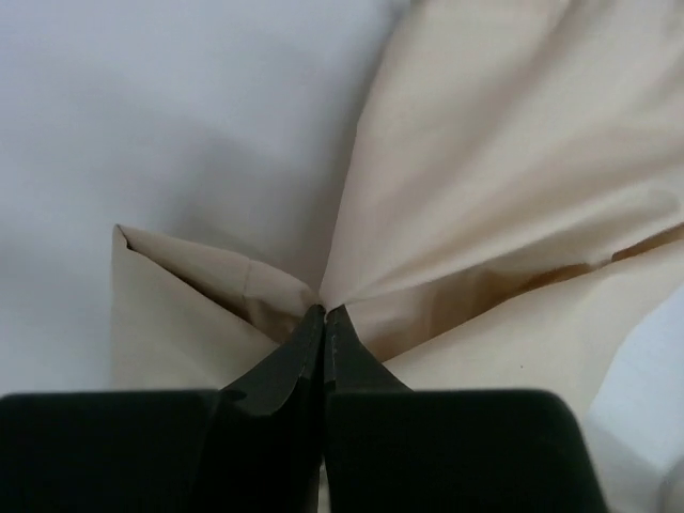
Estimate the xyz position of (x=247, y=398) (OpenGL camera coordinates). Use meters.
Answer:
(-0.017, -0.024, -0.072)

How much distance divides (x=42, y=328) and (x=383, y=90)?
0.21 m

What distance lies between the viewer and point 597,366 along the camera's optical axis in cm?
22.1

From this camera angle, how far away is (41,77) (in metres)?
0.21

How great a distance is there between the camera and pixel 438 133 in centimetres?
18.4

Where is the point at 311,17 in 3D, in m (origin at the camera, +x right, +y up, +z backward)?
(-0.016, 0.121, -0.209)

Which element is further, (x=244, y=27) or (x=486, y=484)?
(x=244, y=27)

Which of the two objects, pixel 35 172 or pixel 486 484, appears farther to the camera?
pixel 35 172

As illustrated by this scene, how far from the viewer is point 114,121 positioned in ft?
0.69

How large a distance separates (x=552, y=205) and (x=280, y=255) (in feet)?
0.43

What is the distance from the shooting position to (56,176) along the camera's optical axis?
0.695 ft

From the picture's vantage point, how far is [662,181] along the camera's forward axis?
0.636 feet

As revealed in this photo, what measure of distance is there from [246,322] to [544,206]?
0.456ft

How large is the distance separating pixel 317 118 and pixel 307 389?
16.5 centimetres

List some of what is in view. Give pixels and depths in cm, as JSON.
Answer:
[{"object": "trousers", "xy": [513, 160], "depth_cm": 18.5}]

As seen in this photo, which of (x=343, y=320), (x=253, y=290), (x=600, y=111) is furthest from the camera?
(x=600, y=111)

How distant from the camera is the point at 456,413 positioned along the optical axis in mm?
32

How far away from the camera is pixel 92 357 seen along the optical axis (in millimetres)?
221
